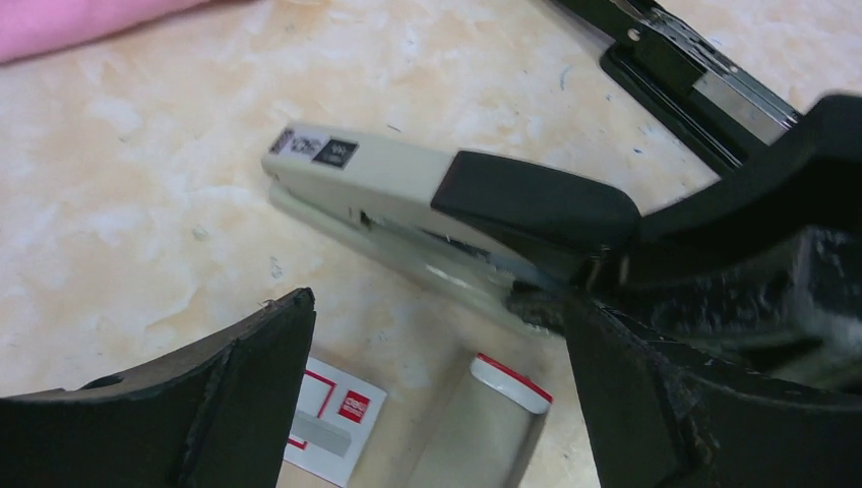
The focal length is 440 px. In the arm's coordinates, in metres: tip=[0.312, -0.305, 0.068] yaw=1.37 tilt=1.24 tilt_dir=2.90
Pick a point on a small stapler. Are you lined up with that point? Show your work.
Small stapler: at (717, 107)
Where the gripper would land, going straight down: (425, 328)
Gap right in the picture: about 0.153 m
Gap up in the picture: about 0.115 m
Picture right, in the arm's axes = (cos(yaw), sin(yaw)) = (cos(1.37), sin(1.37)) = (0.199, 0.980)
Picture up, in the arm's axes = (-sin(yaw), cos(yaw)) = (-0.980, 0.199)
Move = gap right * picture right + gap up * picture up = 0.153 * (0.199, 0.980) + 0.115 * (-0.980, 0.199) = (-0.082, 0.173) m
Target = tip + move = (0.312, -0.305) + (-0.082, 0.173) = (0.230, -0.132) m
Distance to move = sqrt((-0.082)^2 + 0.173^2) = 0.191 m
Lined up (within 0.02 m)? 0.191 >= 0.02, so no
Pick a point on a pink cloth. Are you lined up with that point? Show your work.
Pink cloth: at (46, 25)
Where the gripper would land, going straight down: (425, 328)
Gap right in the picture: about -0.181 m
Gap up in the picture: about 0.133 m
Picture right, in the arm's axes = (cos(yaw), sin(yaw)) = (cos(1.37), sin(1.37)) = (0.199, 0.980)
Picture up, in the arm's axes = (-sin(yaw), cos(yaw)) = (-0.980, 0.199)
Move = gap right * picture right + gap up * picture up = -0.181 * (0.199, 0.980) + 0.133 * (-0.980, 0.199) = (-0.166, -0.151) m
Target = tip + move = (0.312, -0.305) + (-0.166, -0.151) = (0.146, -0.456) m
Distance to move = sqrt((-0.166)^2 + (-0.151)^2) = 0.224 m
Lined up (within 0.02 m)? 0.224 >= 0.02, so no
